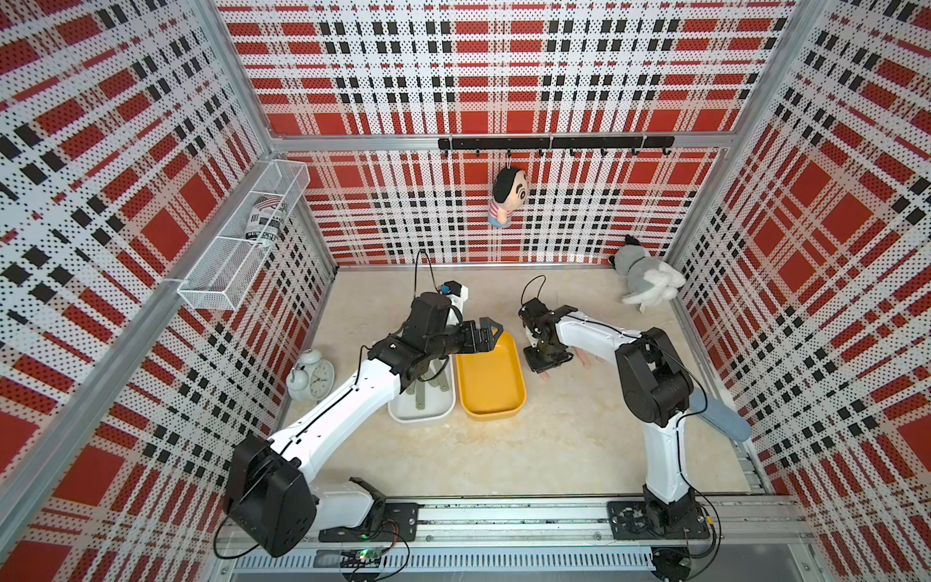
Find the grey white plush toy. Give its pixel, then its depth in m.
(651, 281), 1.041 m
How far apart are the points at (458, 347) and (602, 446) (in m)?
0.46
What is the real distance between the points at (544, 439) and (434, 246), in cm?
72.3
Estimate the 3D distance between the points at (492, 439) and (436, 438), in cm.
13.8
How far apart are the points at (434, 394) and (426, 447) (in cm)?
13.5
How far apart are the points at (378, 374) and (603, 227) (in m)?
0.92
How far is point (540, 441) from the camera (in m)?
0.86
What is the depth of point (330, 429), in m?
0.45
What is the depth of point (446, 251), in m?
1.26
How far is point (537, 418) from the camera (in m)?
0.90
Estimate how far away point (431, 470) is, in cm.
82.7
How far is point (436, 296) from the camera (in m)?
0.64
